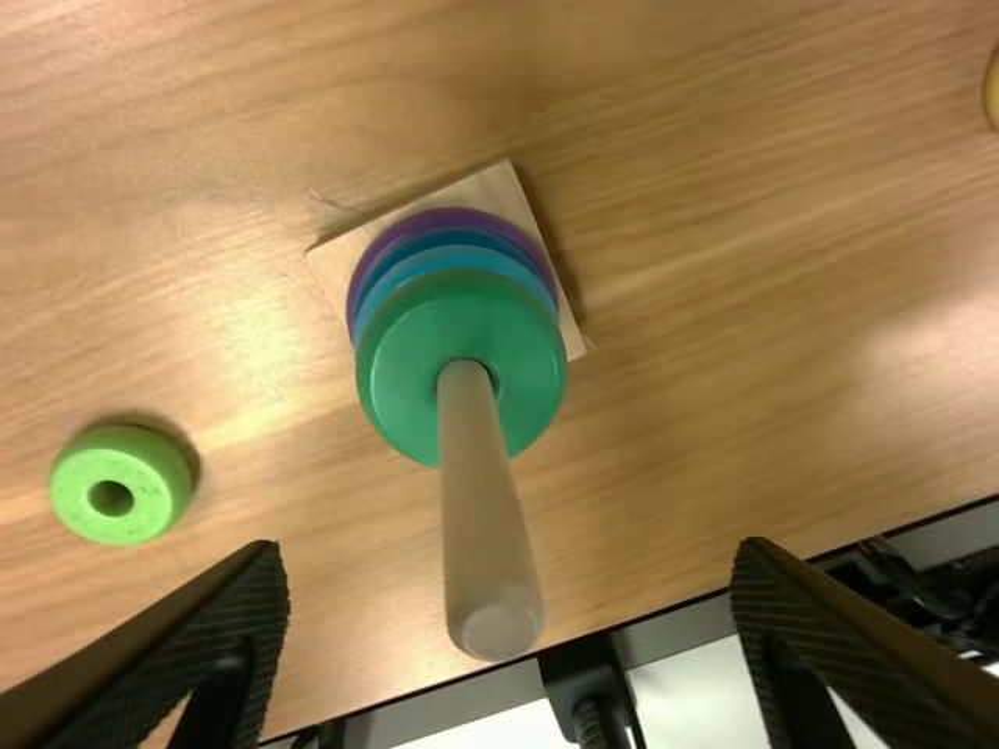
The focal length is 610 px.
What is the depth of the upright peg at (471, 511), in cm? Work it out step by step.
Real span ≈ 1.4 cm
Edge pixels: (442, 514), (522, 508)
Span in pixels = sqrt((522 - 442)^2 + (514 - 508)^2) = 80 px
Depth = focal length * real span / span in pixels = 610 * 1.4 / 80 = 10.7 cm
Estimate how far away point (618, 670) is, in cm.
33.9
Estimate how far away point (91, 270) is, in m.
0.24
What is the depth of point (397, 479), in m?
0.29
